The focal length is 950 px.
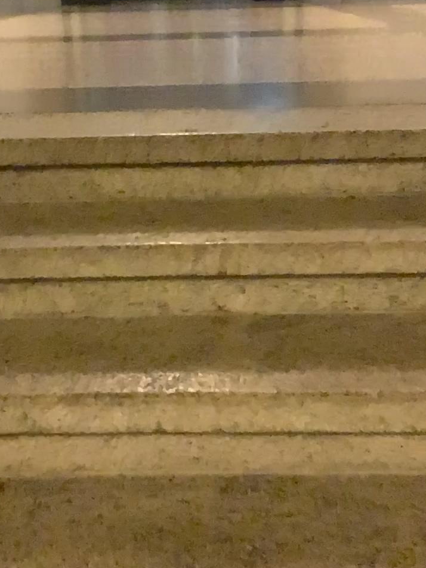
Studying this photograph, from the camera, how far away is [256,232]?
1846 mm

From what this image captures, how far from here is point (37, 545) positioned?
1.40 m

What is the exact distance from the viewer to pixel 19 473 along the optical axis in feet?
5.19

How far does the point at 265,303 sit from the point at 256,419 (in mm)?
329

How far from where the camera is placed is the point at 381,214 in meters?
2.00

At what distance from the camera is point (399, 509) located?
1.49m

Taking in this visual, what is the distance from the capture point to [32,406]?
1551mm

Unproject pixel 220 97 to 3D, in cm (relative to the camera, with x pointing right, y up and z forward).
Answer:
(2, 48, 245)

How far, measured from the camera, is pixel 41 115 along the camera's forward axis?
2216mm

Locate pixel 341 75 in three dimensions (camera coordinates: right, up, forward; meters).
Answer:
(0.41, 0.67, 3.04)

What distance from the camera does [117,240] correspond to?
6.00 feet

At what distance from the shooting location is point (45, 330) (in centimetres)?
180

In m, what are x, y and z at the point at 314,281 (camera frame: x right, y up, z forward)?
(0.19, 0.01, 1.85)
